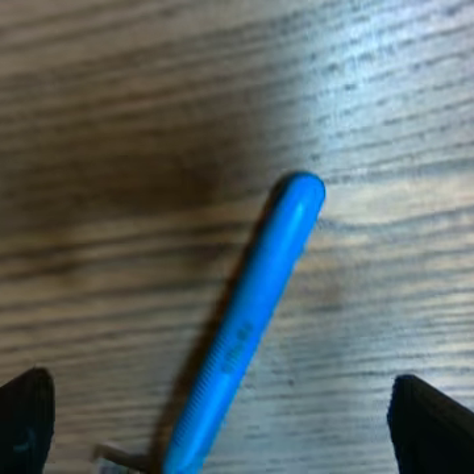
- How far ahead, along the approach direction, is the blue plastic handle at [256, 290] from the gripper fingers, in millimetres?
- Around 23 millimetres
